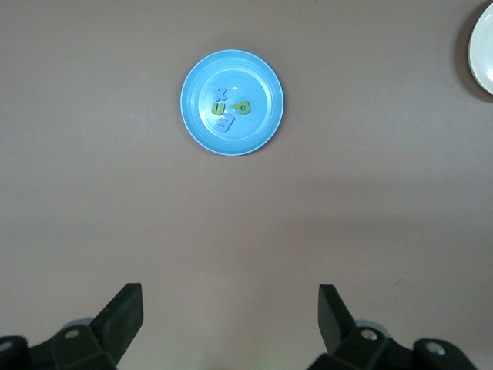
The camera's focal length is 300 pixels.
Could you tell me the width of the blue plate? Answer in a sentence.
The blue plate measures 19.7cm across.
